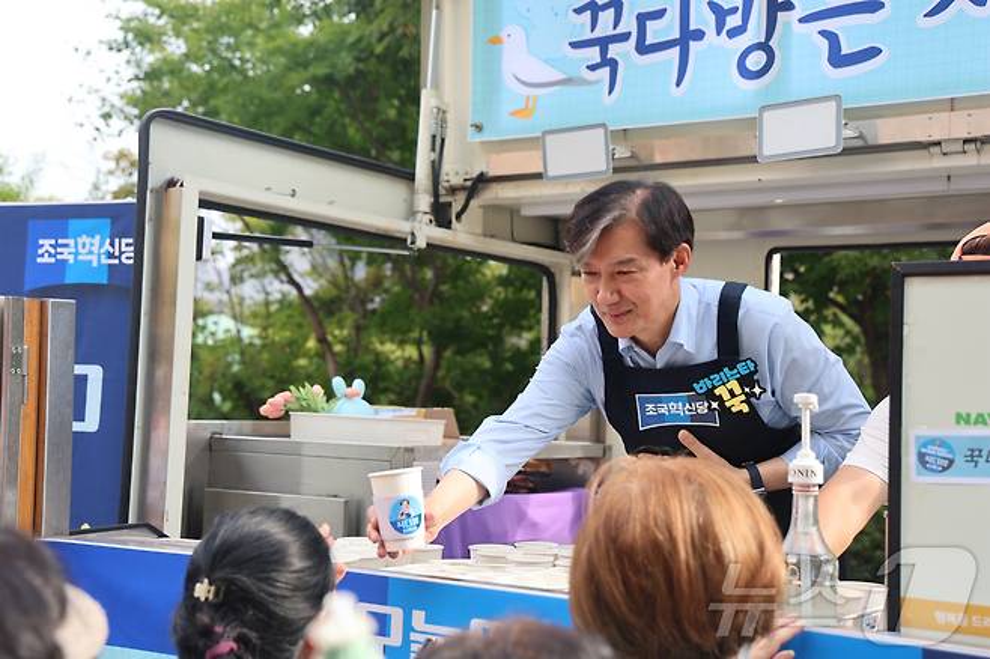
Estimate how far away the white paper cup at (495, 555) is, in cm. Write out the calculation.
Opposite edges: (469, 549), (515, 549)
Actual span: about 8.6 cm
Span in pixels = 515 - 469 = 46 px
Focal length: about 1140 px
Depth = focal length * actual span / span in pixels = 1140 * 8.6 / 46 = 213.1 cm
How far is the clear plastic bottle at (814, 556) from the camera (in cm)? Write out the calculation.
Opposite edges: (811, 487), (820, 625)
Actual span: about 18.6 cm
Span in pixels = sqrt((820 - 811)^2 + (625 - 487)^2) = 138 px
Depth = focal length * actual span / span in pixels = 1140 * 18.6 / 138 = 153.7 cm
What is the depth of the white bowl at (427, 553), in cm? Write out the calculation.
Opposite edges: (410, 555), (443, 549)
Actual span: about 6.8 cm
Span in pixels = sqrt((443 - 410)^2 + (555 - 549)^2) = 34 px
Depth = focal length * actual span / span in pixels = 1140 * 6.8 / 34 = 228.0 cm
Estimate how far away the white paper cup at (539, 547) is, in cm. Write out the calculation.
Opposite edges: (514, 545), (559, 547)
Actual span: about 8.8 cm
Span in pixels = sqrt((559 - 514)^2 + (547 - 545)^2) = 45 px
Depth = focal length * actual span / span in pixels = 1140 * 8.8 / 45 = 222.9 cm
